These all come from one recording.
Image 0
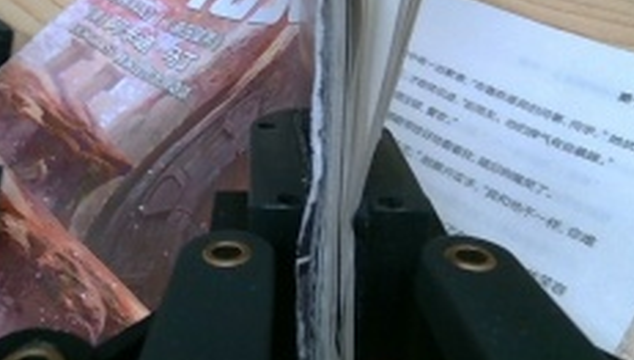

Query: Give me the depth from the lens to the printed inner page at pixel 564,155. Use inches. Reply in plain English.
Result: 6.3 in, roughly.
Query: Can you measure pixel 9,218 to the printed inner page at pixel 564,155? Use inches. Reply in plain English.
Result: It's about 6.0 in.
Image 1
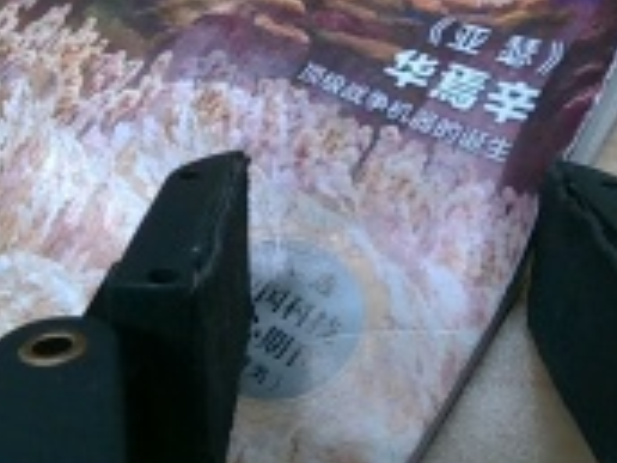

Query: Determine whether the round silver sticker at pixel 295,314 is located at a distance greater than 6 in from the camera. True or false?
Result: False
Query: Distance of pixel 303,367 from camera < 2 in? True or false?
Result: False
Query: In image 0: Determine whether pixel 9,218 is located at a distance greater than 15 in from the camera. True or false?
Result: False
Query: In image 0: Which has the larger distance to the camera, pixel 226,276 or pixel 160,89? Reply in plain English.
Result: The farther one is pixel 160,89.
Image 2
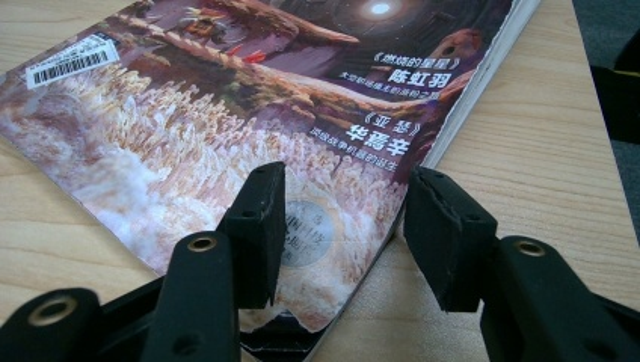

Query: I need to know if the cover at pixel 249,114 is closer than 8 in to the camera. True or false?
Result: True
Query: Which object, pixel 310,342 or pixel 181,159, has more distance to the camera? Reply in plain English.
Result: I think pixel 181,159.
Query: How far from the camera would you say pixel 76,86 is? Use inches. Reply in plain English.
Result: 5.7 in.
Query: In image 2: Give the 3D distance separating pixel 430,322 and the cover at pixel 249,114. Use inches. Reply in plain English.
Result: Straight line: 3.7 in.
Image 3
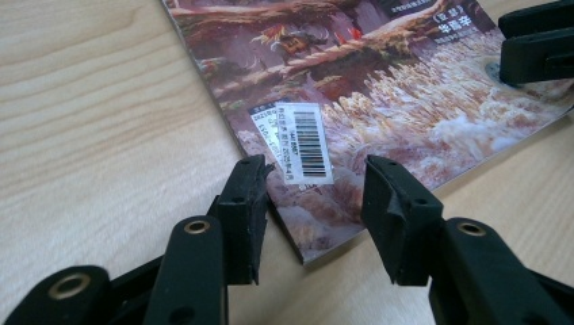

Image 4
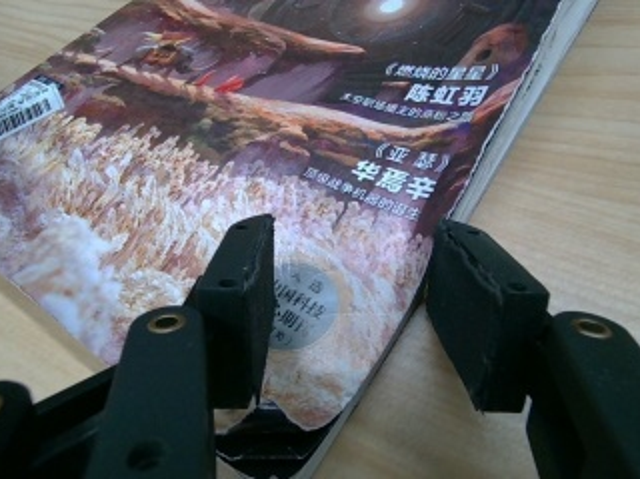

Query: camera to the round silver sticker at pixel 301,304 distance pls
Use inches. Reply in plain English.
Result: Somewhere near 3.8 in.
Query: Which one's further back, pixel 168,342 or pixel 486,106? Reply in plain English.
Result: Pixel 486,106 is farther.
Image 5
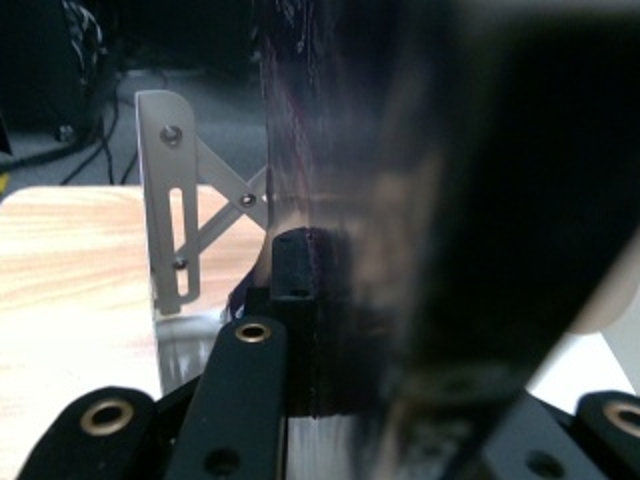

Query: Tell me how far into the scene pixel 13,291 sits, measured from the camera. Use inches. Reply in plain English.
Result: It's about 11.1 in away.
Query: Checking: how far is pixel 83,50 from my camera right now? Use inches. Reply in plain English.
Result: Somewhere near 49.9 in.
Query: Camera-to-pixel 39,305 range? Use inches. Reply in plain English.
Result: About 11.0 in from the camera.
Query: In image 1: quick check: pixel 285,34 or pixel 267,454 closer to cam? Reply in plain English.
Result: Pixel 267,454, I think.
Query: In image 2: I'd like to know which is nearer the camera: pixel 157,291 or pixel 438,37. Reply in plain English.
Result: I'd say pixel 157,291.
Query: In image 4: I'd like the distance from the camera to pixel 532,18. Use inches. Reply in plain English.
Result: Pixel 532,18 sits about 5.4 in away.
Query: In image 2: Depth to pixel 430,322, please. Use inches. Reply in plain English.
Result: I'd estimate 3.8 in.
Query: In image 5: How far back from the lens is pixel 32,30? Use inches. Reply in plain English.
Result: Looks like 42.3 in.
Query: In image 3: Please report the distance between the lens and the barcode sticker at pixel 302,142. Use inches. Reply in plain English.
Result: About 4.1 in.
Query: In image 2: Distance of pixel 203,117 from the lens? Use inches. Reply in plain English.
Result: Around 5.0 in.
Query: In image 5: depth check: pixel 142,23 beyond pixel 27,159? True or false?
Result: True
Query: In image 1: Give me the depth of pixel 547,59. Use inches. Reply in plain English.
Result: It's about 4.2 in away.
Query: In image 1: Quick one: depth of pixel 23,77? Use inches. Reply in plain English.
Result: Close to 5.0 in.
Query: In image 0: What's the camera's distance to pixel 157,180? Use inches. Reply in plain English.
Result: The depth is 6.5 in.
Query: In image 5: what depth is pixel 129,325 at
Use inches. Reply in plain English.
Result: 11.2 in from the camera.
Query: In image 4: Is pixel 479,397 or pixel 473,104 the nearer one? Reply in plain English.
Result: The nearer one is pixel 479,397.
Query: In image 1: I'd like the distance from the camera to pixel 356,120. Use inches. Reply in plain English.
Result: The camera is 4.2 in from pixel 356,120.
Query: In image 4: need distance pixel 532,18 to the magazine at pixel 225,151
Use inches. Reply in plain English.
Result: Best guess: 4.2 in.
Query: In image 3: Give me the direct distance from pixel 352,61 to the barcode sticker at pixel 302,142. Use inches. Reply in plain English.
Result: Straight line: 2.8 in.
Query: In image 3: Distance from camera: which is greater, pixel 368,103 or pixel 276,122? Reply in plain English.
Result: The more distant is pixel 368,103.
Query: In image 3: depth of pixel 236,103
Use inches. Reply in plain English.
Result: 4.6 in or so.
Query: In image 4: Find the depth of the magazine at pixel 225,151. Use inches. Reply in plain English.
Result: I'd estimate 5.2 in.
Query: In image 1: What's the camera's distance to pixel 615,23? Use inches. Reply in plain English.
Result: About 4.2 in.
